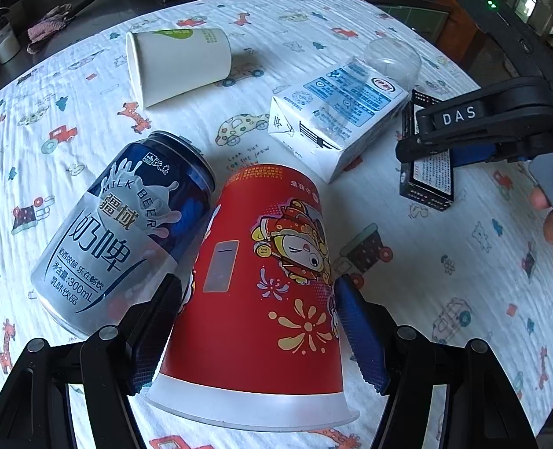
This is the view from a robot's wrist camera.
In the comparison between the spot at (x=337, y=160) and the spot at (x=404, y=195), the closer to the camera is the spot at (x=337, y=160).
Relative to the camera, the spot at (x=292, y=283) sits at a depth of 9.7cm.
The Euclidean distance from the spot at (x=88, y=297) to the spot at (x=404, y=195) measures 21.5cm.
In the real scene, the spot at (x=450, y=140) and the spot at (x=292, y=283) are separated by 12.1cm, point to point.
